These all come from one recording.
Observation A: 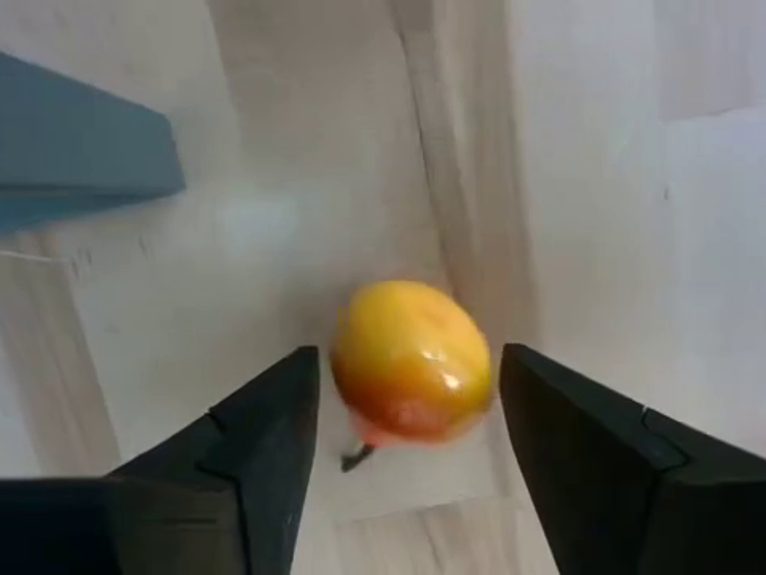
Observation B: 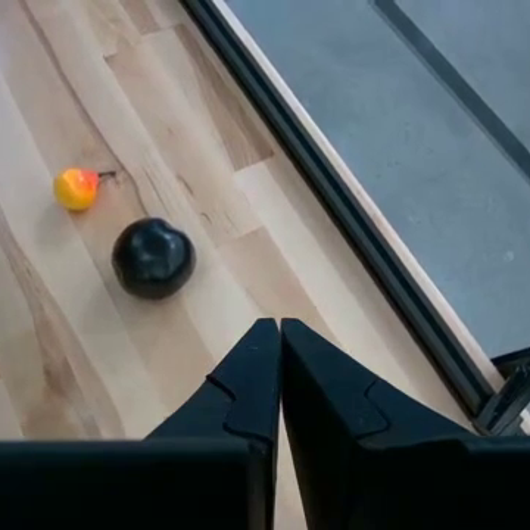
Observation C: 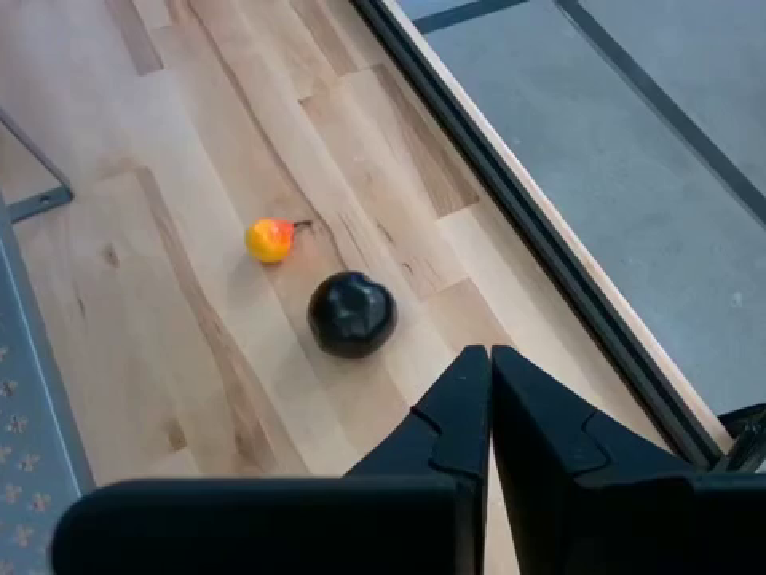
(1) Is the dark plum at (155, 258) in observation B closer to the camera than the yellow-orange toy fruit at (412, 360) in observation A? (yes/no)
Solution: No.
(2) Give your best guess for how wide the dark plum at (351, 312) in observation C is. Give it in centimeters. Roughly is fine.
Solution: About 6 cm.
